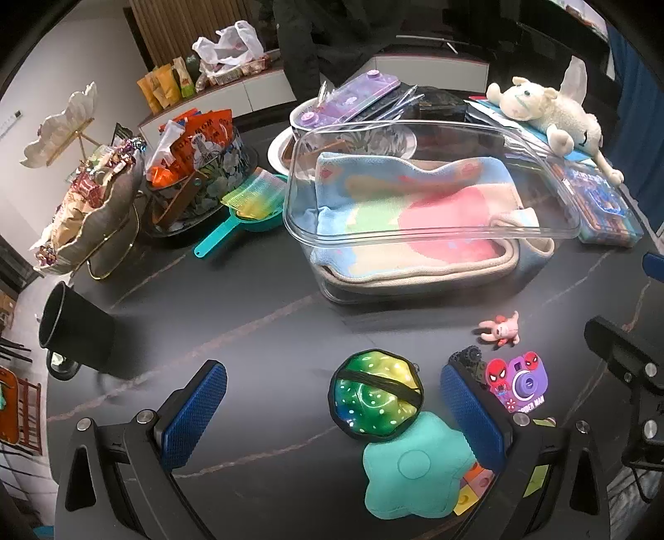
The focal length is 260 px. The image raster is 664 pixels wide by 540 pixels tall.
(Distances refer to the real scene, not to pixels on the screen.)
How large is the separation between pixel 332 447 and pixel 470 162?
0.303m

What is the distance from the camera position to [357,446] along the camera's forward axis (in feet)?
0.550

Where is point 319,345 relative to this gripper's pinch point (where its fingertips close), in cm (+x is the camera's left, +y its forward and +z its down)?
(1.1, 8.0, 1.3)

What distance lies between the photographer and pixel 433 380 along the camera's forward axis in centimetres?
18.3

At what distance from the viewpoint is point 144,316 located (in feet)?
0.821

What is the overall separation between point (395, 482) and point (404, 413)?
0.165 ft

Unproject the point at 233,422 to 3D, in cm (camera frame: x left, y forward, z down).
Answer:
(8.5, 18.6, 11.4)

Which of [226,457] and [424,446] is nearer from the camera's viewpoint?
[424,446]

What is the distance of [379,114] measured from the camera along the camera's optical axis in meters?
0.257

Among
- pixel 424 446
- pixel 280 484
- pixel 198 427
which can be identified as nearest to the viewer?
pixel 198 427

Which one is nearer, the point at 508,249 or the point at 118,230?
the point at 508,249

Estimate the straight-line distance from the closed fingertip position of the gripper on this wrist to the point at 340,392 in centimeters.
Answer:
2.8

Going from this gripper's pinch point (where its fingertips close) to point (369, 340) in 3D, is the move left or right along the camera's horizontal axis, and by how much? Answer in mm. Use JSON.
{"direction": "right", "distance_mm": 31}

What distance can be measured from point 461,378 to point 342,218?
0.684 ft

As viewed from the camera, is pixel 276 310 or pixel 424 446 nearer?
pixel 424 446

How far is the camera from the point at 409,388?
0.137 m

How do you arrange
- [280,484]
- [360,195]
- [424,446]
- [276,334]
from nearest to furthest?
1. [424,446]
2. [280,484]
3. [276,334]
4. [360,195]

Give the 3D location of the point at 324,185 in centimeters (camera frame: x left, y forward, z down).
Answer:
(0.8, 24.1, -10.3)

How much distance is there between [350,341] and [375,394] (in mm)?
78

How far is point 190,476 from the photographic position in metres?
0.162

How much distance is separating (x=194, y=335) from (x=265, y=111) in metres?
1.261

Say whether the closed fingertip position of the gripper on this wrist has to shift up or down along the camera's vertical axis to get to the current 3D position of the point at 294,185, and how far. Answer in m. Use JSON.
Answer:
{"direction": "up", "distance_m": 0.109}

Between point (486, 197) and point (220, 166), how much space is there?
30.3cm

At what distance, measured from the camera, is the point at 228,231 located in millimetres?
256

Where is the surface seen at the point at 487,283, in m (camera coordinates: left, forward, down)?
(-0.147, 0.212, -0.005)

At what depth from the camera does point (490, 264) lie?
0.567ft

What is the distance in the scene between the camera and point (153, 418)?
0.063 m
